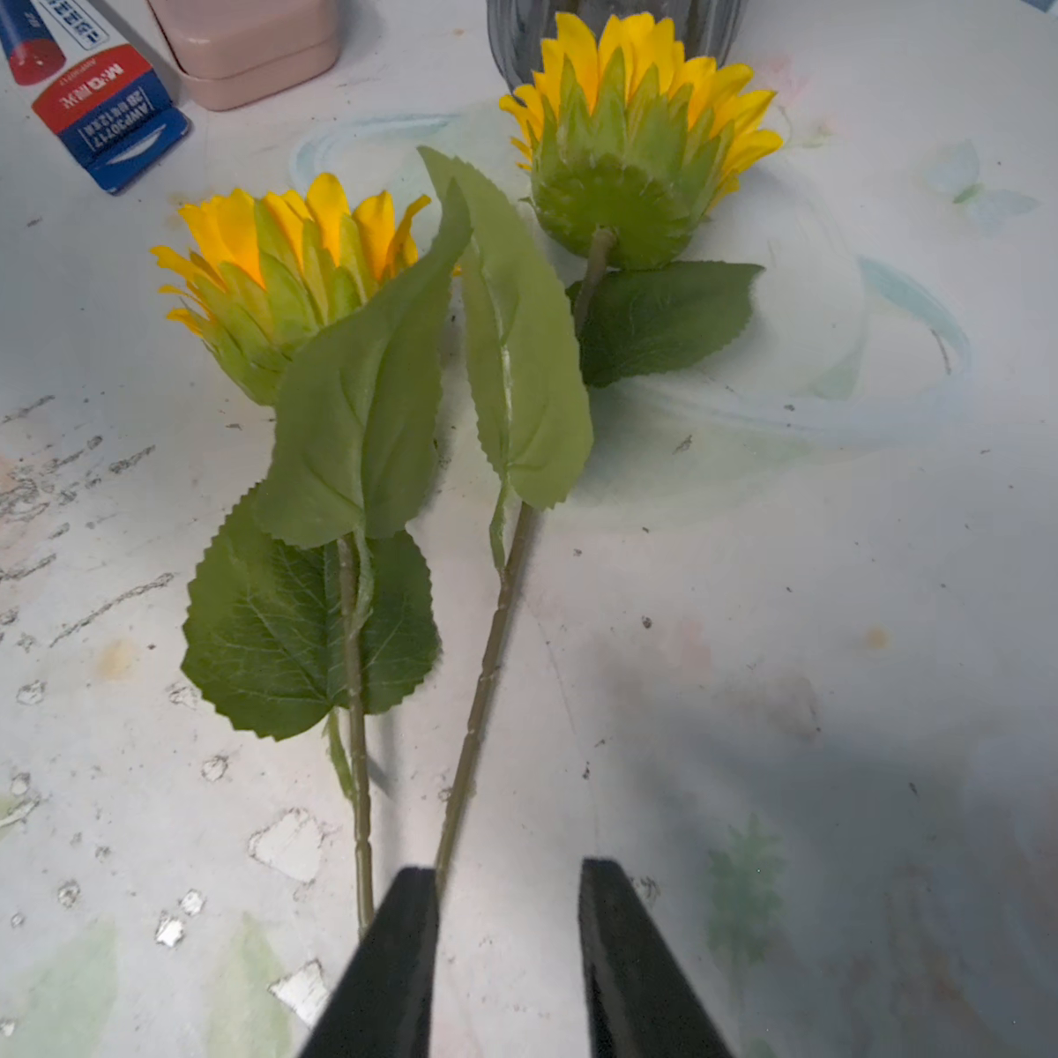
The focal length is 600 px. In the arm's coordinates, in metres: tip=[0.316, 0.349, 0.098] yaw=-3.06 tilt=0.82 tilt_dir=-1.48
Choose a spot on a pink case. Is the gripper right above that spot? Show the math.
Pink case: pixel (247, 46)
Where the gripper would land: (500, 845)
Gap right in the image: about -0.102 m
Gap up in the image: about 0.270 m
Image right, in the arm's axes = (cos(yaw), sin(yaw)) = (cos(-3.06), sin(-3.06)) = (-0.997, -0.082)
Image up, in the arm's axes = (-sin(yaw), cos(yaw)) = (0.082, -0.997)
Move = gap right * image right + gap up * image up = -0.102 * (-0.997, -0.082) + 0.270 * (0.082, -0.997) = (0.124, -0.261) m
New position = tip + move = (0.316, 0.349) + (0.124, -0.261) = (0.440, 0.088) m
Length of the move = sqrt(0.124^2 + (-0.261)^2) = 0.289 m
Lined up (within 0.02 m)? 0.289 >= 0.02, so no
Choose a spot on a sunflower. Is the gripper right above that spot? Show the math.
Sunflower: pixel (640, 122)
Where the gripper would land: (500, 845)
Gap right in the image: about 0.042 m
Gap up in the image: about 0.190 m
Image right, in the arm's axes = (cos(yaw), sin(yaw)) = (cos(-3.06), sin(-3.06)) = (-0.997, -0.082)
Image up, in the arm's axes = (-sin(yaw), cos(yaw)) = (0.082, -0.997)
Move = gap right * image right + gap up * image up = 0.042 * (-0.997, -0.082) + 0.190 * (0.082, -0.997) = (-0.026, -0.193) m
New position = tip + move = (0.316, 0.349) + (-0.026, -0.193) = (0.290, 0.156) m
Length of the move = sqrt((-0.026)^2 + (-0.193)^2) = 0.195 m
Lined up (within 0.02 m)? 0.195 >= 0.02, so no
